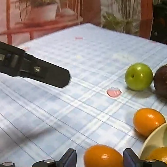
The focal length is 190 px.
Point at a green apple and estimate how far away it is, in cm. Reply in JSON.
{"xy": [138, 76], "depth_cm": 26.9}
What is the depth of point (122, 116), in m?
0.243
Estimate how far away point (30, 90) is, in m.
0.295
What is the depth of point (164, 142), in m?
0.192
